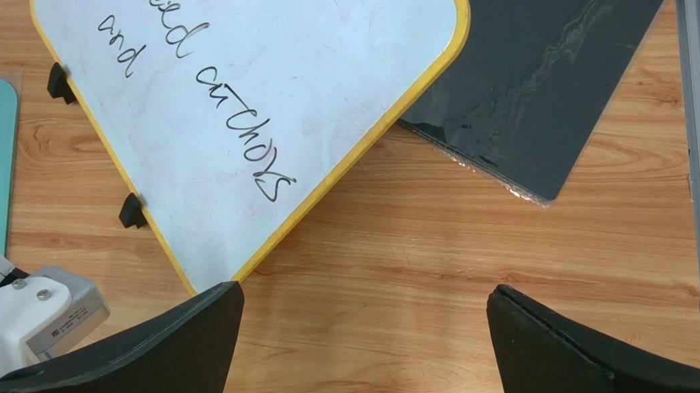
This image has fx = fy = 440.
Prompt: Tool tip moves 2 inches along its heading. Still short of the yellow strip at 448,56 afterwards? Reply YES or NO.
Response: YES.

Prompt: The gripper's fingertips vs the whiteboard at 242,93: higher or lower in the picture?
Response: Lower.

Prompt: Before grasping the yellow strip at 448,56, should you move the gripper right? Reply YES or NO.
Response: YES.

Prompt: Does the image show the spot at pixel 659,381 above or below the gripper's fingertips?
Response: Below.

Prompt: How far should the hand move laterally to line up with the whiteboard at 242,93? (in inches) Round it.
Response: Left: 3 inches.

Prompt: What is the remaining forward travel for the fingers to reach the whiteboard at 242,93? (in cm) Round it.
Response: 17 centimetres.

